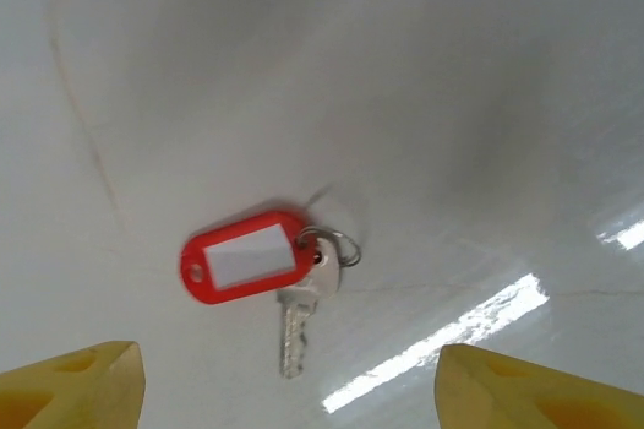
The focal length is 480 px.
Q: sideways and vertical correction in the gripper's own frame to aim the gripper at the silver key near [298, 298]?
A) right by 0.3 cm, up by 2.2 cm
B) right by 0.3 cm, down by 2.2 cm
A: B) right by 0.3 cm, down by 2.2 cm
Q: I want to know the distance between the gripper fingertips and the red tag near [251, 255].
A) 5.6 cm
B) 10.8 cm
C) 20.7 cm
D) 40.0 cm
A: A) 5.6 cm
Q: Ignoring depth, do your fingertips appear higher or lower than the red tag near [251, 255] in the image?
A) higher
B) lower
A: B) lower
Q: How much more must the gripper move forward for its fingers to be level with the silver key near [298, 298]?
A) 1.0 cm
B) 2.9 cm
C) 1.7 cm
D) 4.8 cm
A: D) 4.8 cm
